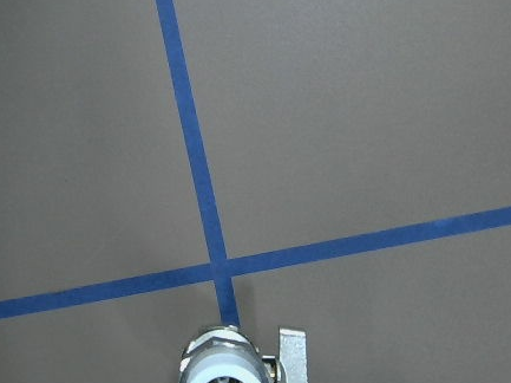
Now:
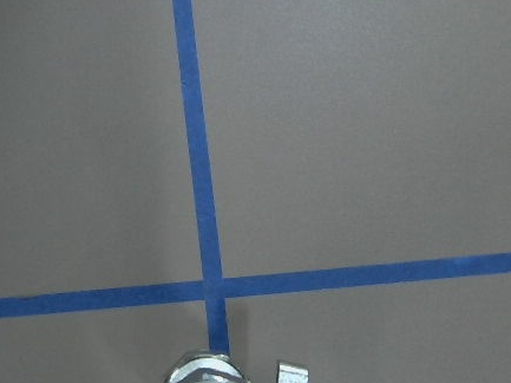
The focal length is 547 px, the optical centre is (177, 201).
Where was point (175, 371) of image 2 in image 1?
[191, 343]
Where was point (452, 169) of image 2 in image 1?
[426, 141]
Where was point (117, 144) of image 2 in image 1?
[122, 150]
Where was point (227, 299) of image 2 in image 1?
[233, 278]
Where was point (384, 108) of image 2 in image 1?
[358, 92]
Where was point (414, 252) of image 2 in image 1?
[397, 219]
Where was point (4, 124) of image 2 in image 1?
[21, 142]
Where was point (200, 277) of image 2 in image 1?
[207, 260]
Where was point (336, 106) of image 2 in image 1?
[315, 96]
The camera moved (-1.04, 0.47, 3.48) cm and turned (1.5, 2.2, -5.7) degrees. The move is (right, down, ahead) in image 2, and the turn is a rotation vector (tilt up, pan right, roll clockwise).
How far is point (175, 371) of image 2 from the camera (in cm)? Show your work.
In image 1: (191, 343)
Lens distortion: small
Without the rotation = (191, 343) rotated by (-1.5, -2.2, 5.7) degrees = (155, 358)
Disparity in x = 155 - 175 = -20 px
Pixels from centre = 155 - 177 = -22 px
Depth = (focal length × move right - pixels from centre × move ahead) / disparity = (547 × (-1.04) - (-22) × 3.48) / (-20) = (-568.88 - (-76.56)) / (-20) = -492.32 / (-20) = 24.6 cm
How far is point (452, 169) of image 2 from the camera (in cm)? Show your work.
In image 1: (426, 141)
Lens distortion: small
Without the rotation = (426, 141) rotated by (-1.5, -2.2, 5.7) degrees = (405, 180)
Disparity in x = 405 - 452 = -47 px
Pixels from centre = 405 - 177 = 228 px
Depth = (focal length × move right - pixels from centre × move ahead) / disparity = (547 × (-1.04) - 228 × 3.48) / (-47) = (-568.88 - 793.44) / (-47) = -1362.32 / (-47) = 29.0 cm
